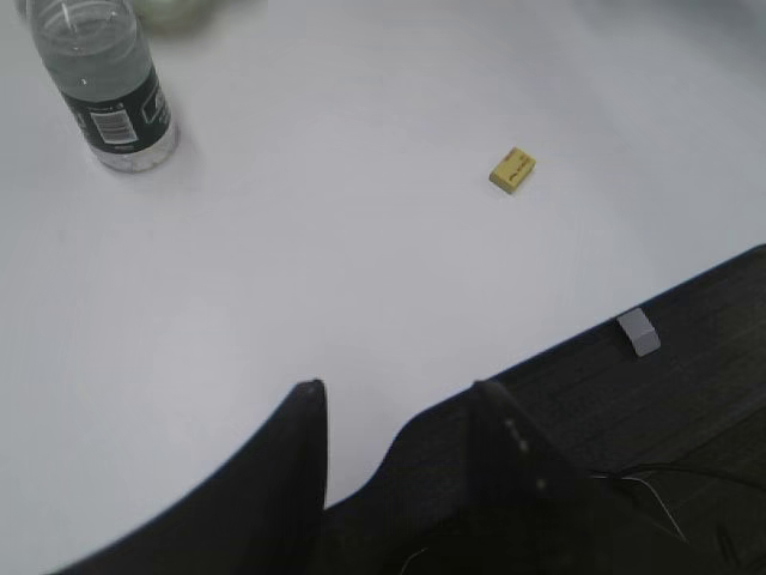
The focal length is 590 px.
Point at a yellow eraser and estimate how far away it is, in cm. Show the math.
Pixel: (515, 168)
Edges: (499, 186), (526, 155)
Apparent span = √((526 − 499)² + (186 − 155)²) = 41 px
Real span ≈ 3.2 cm
Depth = focal length × real span / apparent span = 590 × 3.2 / 41 = 46.0 cm
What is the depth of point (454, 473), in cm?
105.1
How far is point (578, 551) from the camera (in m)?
0.065
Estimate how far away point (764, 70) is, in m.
0.537
